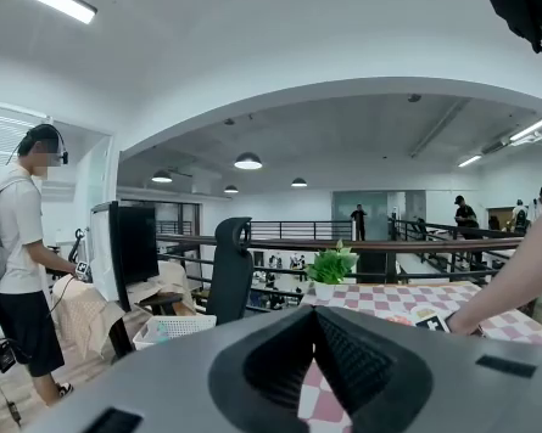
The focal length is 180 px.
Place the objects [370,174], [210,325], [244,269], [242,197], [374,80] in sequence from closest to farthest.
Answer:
[244,269] < [210,325] < [374,80] < [370,174] < [242,197]

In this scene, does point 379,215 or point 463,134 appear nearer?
point 463,134

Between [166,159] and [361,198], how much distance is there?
6.121 metres

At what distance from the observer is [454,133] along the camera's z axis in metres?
2.741

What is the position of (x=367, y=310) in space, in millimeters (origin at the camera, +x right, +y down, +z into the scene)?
(400, 416, 668)

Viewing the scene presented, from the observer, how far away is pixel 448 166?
12.575 feet

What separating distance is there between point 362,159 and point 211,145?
4479 mm

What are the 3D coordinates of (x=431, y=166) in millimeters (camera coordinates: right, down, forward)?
(4770, -1573, 4105)

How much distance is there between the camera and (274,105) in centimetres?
147.7

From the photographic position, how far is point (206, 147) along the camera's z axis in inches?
201.82

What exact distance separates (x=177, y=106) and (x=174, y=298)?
1.967 metres

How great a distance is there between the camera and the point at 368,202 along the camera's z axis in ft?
17.722

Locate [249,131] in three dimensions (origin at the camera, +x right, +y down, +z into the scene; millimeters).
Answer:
(-578, -2040, 4280)

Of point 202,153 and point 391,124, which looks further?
point 202,153

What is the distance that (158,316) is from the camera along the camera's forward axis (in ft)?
2.802

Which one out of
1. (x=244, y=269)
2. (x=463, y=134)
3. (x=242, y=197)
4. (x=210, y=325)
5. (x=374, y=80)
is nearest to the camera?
(x=244, y=269)

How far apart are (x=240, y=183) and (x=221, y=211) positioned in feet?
4.788

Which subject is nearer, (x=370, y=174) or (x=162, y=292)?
(x=162, y=292)

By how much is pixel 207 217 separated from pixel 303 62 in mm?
6960

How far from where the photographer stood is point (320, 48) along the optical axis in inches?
44.66

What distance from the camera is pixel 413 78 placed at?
0.847 metres

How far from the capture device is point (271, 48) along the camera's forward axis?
4.375 ft

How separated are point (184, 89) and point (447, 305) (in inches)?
113.55
